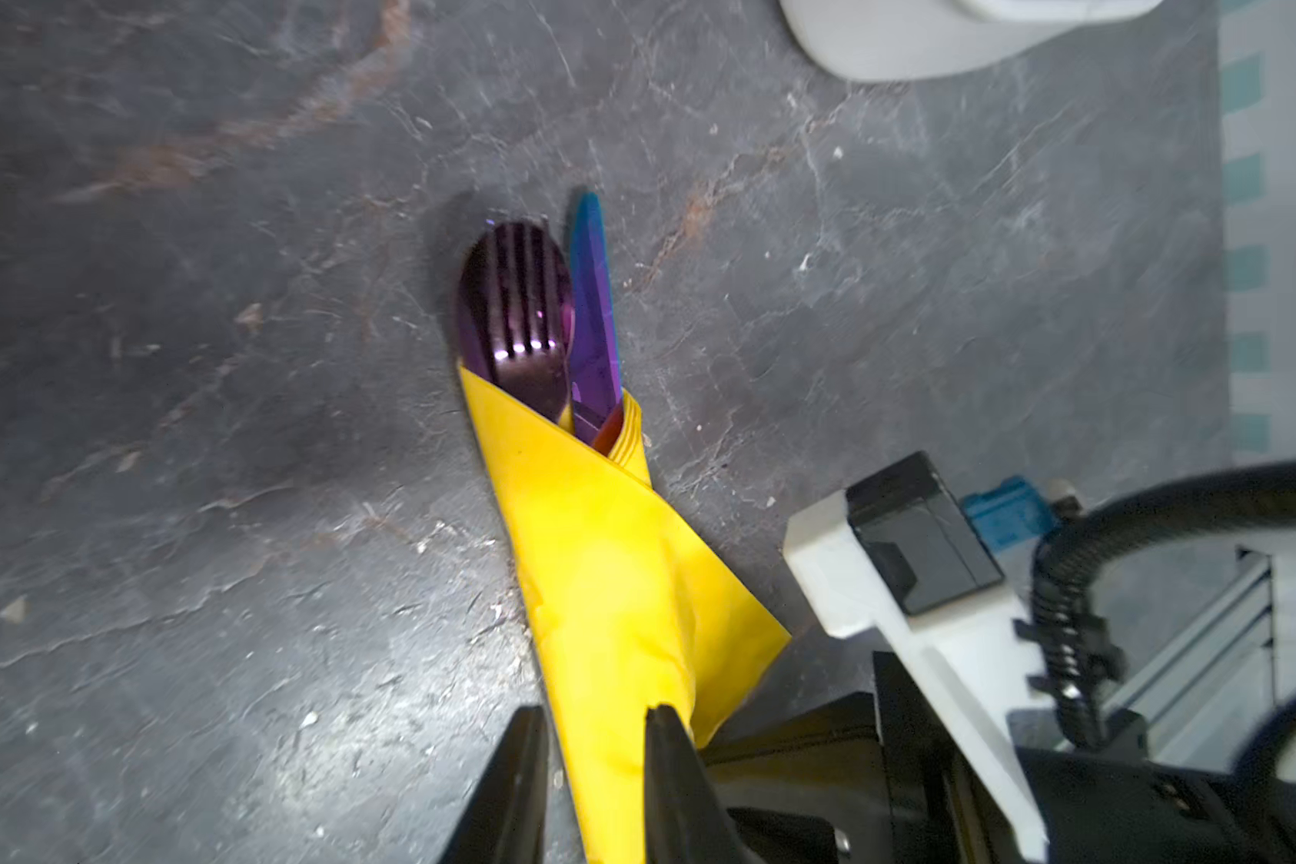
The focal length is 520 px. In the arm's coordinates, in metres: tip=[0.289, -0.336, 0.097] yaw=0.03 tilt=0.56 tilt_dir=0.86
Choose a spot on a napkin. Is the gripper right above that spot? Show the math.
Napkin: at (652, 629)
Spot straight below the gripper: (486, 588)
Error right in the picture ≈ 0.054 m
Error up in the picture ≈ -0.016 m
Picture right, in the arm's axes = (cos(yaw), sin(yaw)) = (cos(0.03), sin(0.03)) = (1.000, 0.030)
Picture up, in the arm's axes = (-sin(yaw), cos(yaw)) = (-0.030, 1.000)
Move = error right × picture right + error up × picture up = 0.054 × (1.000, 0.030) + (-0.016) × (-0.030, 1.000) = (0.054, -0.014) m
Goal = tip + move = (0.289, -0.336) + (0.054, -0.014) = (0.343, -0.350) m
Length of the move = √(0.054² + (-0.014)²) = 0.056 m
Lined up (within 0.02 m)? 0.056 ≥ 0.02, so no
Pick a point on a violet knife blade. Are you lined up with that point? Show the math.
Violet knife blade: at (595, 351)
Spot straight below the gripper: (486, 588)
Error right in the picture ≈ 0.035 m
Error up in the picture ≈ 0.075 m
Picture right, in the arm's axes = (cos(yaw), sin(yaw)) = (cos(0.03), sin(0.03)) = (1.000, 0.030)
Picture up, in the arm's axes = (-sin(yaw), cos(yaw)) = (-0.030, 1.000)
Move = error right × picture right + error up × picture up = 0.035 × (1.000, 0.030) + 0.075 × (-0.030, 1.000) = (0.033, 0.076) m
Goal = tip + move = (0.289, -0.336) + (0.033, 0.076) = (0.322, -0.260) m
Length of the move = √(0.033² + 0.076²) = 0.083 m
Lined up (within 0.02 m)? 0.083 ≥ 0.02, so no
